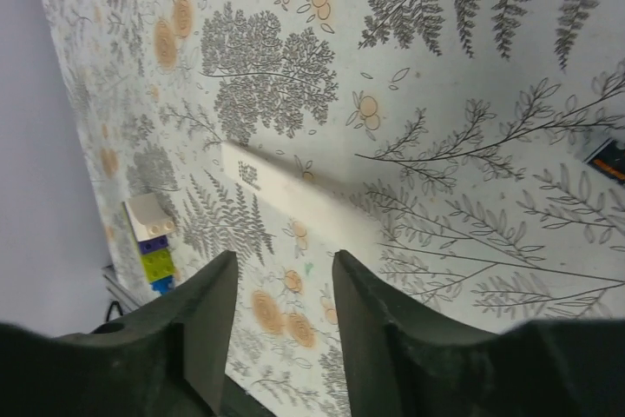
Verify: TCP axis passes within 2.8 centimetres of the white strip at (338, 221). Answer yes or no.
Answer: no
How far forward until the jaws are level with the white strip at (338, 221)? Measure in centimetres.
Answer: 5.4 centimetres
